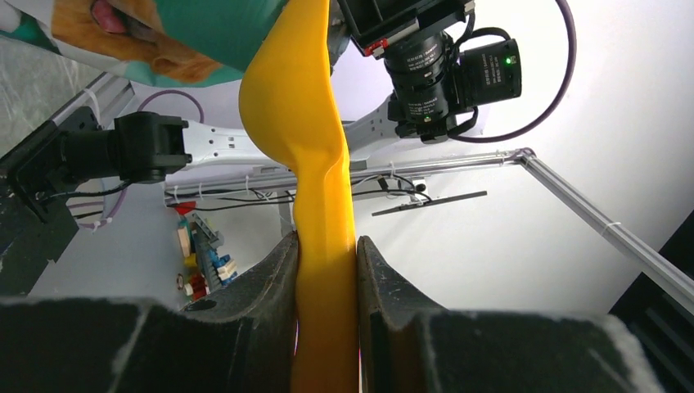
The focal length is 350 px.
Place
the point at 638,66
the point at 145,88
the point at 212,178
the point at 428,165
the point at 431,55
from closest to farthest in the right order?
1. the point at 431,55
2. the point at 145,88
3. the point at 212,178
4. the point at 428,165
5. the point at 638,66

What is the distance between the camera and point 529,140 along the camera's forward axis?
109.7 centimetres

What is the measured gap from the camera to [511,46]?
0.327 metres

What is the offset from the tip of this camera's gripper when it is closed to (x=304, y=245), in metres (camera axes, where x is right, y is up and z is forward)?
(-0.008, 0.001, -0.025)

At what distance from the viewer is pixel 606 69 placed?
1.006 metres

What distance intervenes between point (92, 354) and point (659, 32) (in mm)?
1383

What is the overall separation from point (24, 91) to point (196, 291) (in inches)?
23.02

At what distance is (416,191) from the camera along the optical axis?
2.957 feet

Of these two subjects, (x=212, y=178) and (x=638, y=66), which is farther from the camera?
(x=638, y=66)

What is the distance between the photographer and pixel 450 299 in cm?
144.3

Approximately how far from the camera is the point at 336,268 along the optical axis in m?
0.120

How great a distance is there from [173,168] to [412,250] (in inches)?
36.88

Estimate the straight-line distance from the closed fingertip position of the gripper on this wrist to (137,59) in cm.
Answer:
26.6

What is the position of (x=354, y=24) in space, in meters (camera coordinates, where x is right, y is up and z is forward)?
(0.007, 0.138, 0.279)

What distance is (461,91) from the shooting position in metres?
0.358

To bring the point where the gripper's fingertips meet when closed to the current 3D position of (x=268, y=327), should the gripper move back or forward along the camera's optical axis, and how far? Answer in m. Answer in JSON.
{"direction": "back", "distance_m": 0.073}

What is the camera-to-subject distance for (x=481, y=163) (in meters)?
0.938

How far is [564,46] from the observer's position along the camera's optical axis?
36.10 inches

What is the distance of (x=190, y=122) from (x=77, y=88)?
0.667ft

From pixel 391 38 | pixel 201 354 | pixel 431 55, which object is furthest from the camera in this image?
pixel 431 55

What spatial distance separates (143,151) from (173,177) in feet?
1.357

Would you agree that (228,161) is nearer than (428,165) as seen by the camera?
Yes

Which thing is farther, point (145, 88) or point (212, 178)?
point (212, 178)

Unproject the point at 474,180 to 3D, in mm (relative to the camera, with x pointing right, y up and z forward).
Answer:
(370, 53, 1018)

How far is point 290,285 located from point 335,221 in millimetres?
31

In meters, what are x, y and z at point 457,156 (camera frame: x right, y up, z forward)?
(0.292, 0.111, 0.930)

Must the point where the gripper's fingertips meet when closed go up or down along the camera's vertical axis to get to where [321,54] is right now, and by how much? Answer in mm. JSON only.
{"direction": "up", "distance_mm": 77}
